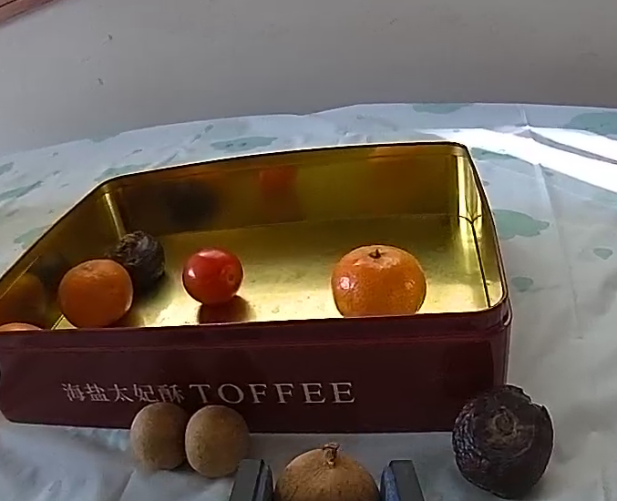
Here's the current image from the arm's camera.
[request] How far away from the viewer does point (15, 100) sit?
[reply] About 87.6 centimeters
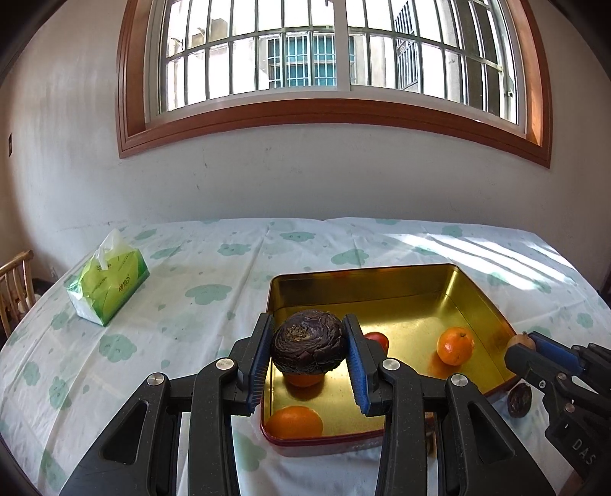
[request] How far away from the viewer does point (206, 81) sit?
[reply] About 64.2 centimeters
